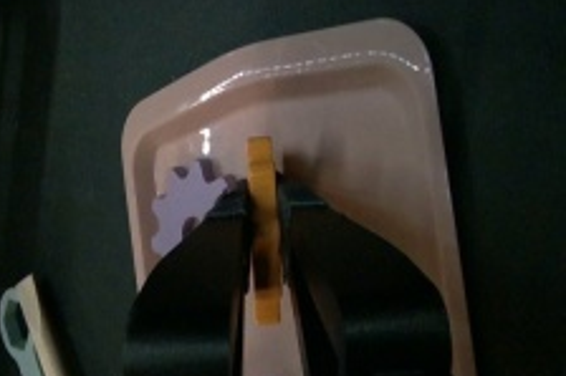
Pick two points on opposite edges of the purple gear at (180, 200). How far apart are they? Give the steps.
Physical size ≈ 4.1 cm
Edges: (156, 227), (213, 165)
Size in the image = √((213 - 156)² + (227 - 165)²) = 84 px
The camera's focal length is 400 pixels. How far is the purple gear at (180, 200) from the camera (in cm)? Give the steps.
Distance from the camera = focal length · physical size / size in the image = 400 · 4.1 / 84 = 19.5 cm
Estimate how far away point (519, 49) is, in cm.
12.9
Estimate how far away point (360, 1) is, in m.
0.154
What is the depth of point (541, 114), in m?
0.126
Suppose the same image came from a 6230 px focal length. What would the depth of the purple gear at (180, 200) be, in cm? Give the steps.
Distance from the camera = focal length · physical size / size in the image = 6230 · 4.1 / 84 = 304.1 cm
